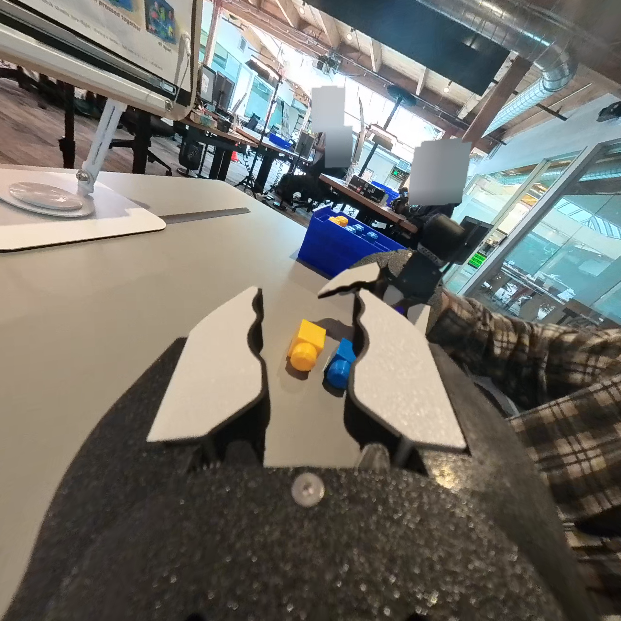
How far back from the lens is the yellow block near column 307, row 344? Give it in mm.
~282 mm
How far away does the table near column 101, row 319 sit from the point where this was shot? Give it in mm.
~225 mm
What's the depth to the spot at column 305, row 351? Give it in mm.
~271 mm
